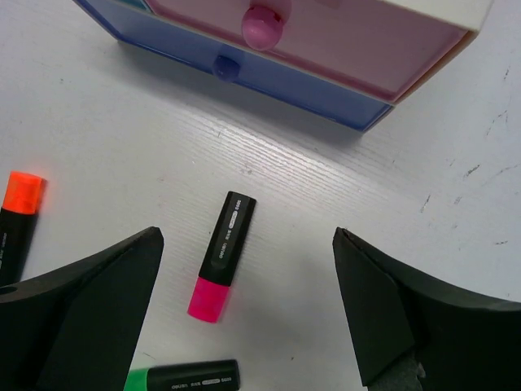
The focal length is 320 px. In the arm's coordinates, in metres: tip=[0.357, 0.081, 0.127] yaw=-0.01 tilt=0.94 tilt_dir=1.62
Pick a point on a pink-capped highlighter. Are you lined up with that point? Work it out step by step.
Pink-capped highlighter: at (222, 256)
Where the gripper would land if lowered straight down: (265, 227)
Gap right in the picture ≈ -0.033 m
Gap up in the picture ≈ -0.021 m
Picture right, in the arm's axes = (cos(yaw), sin(yaw)) = (cos(-0.01), sin(-0.01)) = (1.000, -0.010)
Picture up, in the arm's axes = (-sin(yaw), cos(yaw)) = (0.010, 1.000)
Move = gap right × picture right + gap up × picture up = -0.033 × (1.000, -0.010) + (-0.021) × (0.010, 1.000) = (-0.033, -0.021) m
Goal = tip + move = (0.357, 0.081) + (-0.033, -0.021) = (0.324, 0.060) m
Length of the move = √((-0.033)² + (-0.021)²) = 0.039 m
Lined up (within 0.02 m)? 0.039 ≥ 0.02, so no
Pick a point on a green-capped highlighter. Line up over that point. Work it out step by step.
Green-capped highlighter: at (181, 377)
Where the gripper would land if lowered straight down: (265, 227)
Gap right in the picture ≈ -0.068 m
Gap up in the picture ≈ -0.121 m
Picture right, in the arm's axes = (cos(yaw), sin(yaw)) = (cos(-0.01), sin(-0.01)) = (1.000, -0.010)
Picture up, in the arm's axes = (-sin(yaw), cos(yaw)) = (0.010, 1.000)
Move = gap right × picture right + gap up × picture up = -0.068 × (1.000, -0.010) + (-0.121) × (0.010, 1.000) = (-0.069, -0.120) m
Goal = tip + move = (0.357, 0.081) + (-0.069, -0.120) = (0.288, -0.039) m
Length of the move = √((-0.069)² + (-0.120)²) = 0.138 m
Lined up before moving (within 0.02 m)? 0.138 ≥ 0.02, so no
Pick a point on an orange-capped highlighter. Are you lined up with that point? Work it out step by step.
Orange-capped highlighter: at (18, 213)
Where the gripper would land if lowered straight down: (265, 227)
Gap right in the picture ≈ -0.209 m
Gap up in the picture ≈ 0.011 m
Picture right, in the arm's axes = (cos(yaw), sin(yaw)) = (cos(-0.01), sin(-0.01)) = (1.000, -0.010)
Picture up, in the arm's axes = (-sin(yaw), cos(yaw)) = (0.010, 1.000)
Move = gap right × picture right + gap up × picture up = -0.209 × (1.000, -0.010) + 0.011 × (0.010, 1.000) = (-0.209, 0.013) m
Goal = tip + move = (0.357, 0.081) + (-0.209, 0.013) = (0.148, 0.094) m
Length of the move = √((-0.209)² + 0.013²) = 0.209 m
Lined up (within 0.02 m)? 0.209 ≥ 0.02, so no
